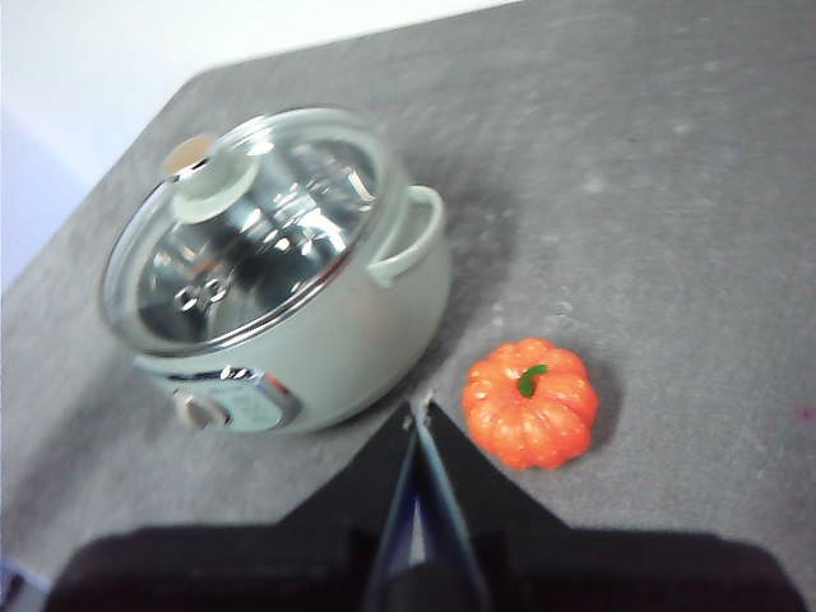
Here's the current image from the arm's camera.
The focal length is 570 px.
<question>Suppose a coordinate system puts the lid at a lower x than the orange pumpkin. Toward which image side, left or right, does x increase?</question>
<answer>Right.</answer>
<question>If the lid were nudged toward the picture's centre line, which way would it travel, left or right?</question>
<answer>Right.</answer>
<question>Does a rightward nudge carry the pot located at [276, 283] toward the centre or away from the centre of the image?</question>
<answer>Toward the centre.</answer>
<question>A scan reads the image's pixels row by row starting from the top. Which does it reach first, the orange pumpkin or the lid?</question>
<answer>The lid.</answer>
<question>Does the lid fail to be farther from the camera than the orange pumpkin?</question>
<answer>No.</answer>
